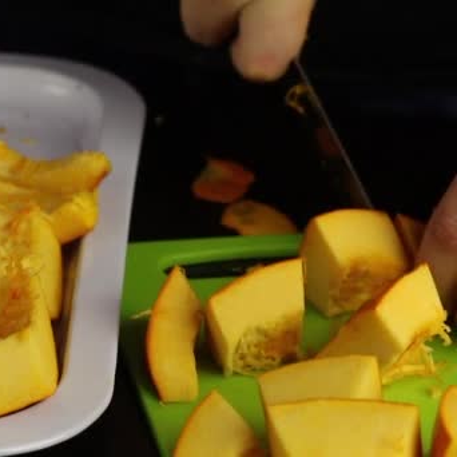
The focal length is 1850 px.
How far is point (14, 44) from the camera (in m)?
0.972
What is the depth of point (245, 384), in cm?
71.3
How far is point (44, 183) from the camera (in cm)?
78.8
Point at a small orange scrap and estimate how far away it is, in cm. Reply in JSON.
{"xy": [255, 219], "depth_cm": 81.6}
